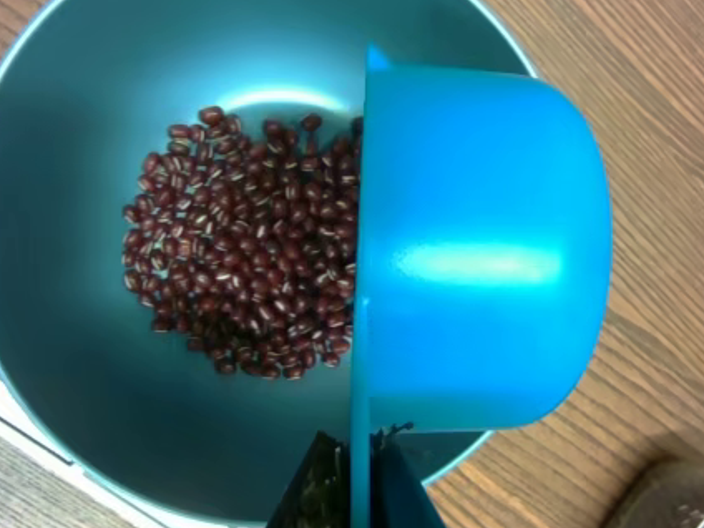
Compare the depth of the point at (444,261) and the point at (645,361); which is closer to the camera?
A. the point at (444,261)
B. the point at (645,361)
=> A. the point at (444,261)
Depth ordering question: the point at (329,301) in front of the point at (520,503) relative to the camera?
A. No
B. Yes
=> B. Yes
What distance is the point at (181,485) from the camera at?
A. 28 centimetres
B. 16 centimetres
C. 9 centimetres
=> B. 16 centimetres
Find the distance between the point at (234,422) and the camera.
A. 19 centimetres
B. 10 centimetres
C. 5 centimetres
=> A. 19 centimetres
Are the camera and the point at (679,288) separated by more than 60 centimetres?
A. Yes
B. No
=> B. No
